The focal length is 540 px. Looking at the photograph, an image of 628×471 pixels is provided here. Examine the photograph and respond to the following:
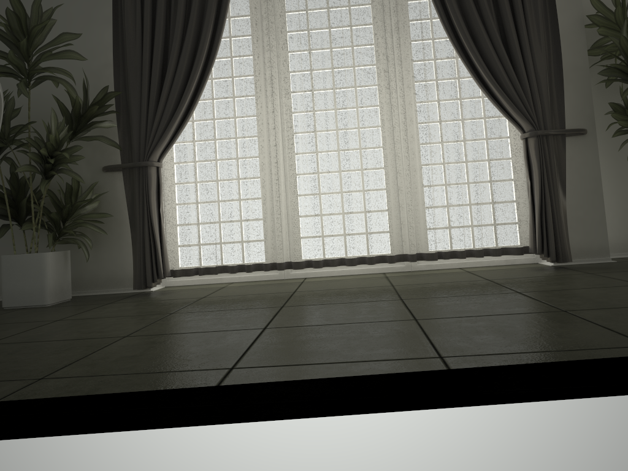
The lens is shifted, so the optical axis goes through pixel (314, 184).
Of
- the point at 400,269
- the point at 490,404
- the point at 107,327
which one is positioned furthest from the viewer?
the point at 400,269

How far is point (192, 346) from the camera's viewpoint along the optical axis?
77.0 inches

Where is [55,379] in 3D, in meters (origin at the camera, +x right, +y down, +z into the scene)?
(-0.78, 0.58, 1.62)

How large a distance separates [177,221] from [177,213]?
0.21ft

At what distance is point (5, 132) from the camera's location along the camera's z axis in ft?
11.6

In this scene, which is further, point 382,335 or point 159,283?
point 159,283

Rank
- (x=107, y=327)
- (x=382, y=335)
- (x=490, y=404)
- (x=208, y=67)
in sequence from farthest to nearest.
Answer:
1. (x=208, y=67)
2. (x=107, y=327)
3. (x=382, y=335)
4. (x=490, y=404)

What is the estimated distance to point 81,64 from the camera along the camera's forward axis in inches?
169

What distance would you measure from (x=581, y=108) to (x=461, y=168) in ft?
3.32

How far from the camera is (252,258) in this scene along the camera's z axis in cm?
405

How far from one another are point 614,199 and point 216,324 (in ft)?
11.0

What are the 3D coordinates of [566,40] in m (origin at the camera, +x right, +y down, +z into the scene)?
(1.88, -1.07, 4.04)

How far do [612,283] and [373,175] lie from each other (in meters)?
1.75

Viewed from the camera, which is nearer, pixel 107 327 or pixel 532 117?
pixel 107 327

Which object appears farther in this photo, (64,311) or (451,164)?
(451,164)

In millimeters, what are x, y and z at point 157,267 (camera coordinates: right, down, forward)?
(-1119, 596, 3867)

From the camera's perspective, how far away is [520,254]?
3.84 m

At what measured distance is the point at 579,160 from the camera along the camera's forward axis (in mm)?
3973

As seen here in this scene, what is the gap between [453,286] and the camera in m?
3.13

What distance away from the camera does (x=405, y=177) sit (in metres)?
3.96

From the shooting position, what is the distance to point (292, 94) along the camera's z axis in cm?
444

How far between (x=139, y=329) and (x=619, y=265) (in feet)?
10.1

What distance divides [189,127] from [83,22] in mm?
1229
